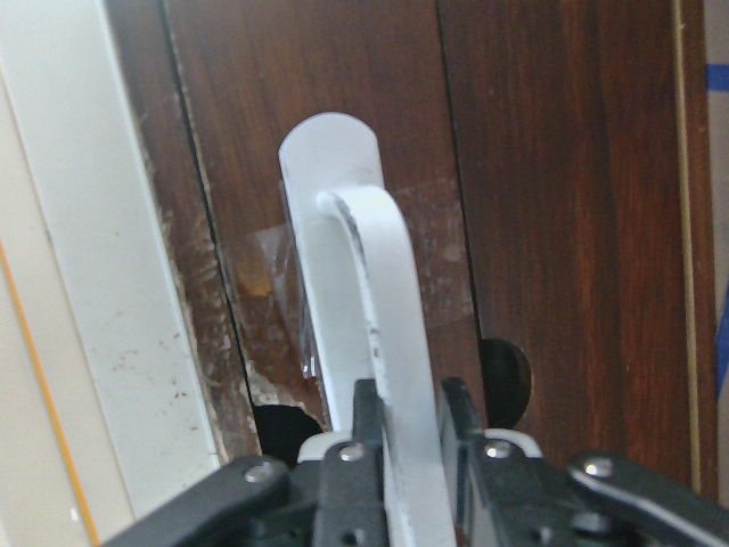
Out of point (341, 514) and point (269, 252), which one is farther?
point (269, 252)

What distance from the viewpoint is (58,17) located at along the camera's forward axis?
0.439ft

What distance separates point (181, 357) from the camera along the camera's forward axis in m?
0.156

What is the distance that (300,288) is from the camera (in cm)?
16.0

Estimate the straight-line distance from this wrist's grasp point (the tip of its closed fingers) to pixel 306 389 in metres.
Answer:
0.033

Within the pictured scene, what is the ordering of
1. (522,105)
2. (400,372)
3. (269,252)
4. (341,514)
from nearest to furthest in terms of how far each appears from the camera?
(341,514) < (400,372) < (269,252) < (522,105)

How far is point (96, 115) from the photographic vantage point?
0.140 metres

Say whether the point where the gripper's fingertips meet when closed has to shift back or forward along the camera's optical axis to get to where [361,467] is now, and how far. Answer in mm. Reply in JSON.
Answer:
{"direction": "back", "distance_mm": 56}

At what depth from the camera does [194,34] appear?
0.469 ft

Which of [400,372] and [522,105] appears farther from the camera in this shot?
[522,105]

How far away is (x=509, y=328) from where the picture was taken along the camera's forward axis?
0.631ft

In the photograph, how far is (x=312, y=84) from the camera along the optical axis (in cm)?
15.5

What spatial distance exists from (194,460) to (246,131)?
9.9 cm

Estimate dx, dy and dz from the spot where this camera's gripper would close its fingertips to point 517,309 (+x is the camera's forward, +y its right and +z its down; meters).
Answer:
(0.033, 0.040, -0.025)

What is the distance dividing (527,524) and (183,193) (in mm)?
117

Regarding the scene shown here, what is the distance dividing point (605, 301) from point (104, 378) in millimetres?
175

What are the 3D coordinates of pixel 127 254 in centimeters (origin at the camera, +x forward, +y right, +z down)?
(14.7, -6.8, -0.5)

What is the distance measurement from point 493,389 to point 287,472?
0.342 feet

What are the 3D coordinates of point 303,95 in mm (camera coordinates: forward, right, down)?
(155, -20, -51)

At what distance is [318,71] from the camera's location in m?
0.155

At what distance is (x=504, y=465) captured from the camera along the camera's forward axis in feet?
0.342

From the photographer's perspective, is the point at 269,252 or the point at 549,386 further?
the point at 549,386

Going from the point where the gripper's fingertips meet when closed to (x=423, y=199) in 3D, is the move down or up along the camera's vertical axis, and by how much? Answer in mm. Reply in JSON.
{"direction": "up", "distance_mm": 62}

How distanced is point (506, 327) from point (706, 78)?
0.125 metres

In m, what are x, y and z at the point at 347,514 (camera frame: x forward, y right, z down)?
(0.082, -0.004, 0.038)

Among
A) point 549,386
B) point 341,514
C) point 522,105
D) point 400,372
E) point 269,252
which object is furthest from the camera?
point 549,386

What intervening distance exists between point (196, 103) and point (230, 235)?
0.037 meters
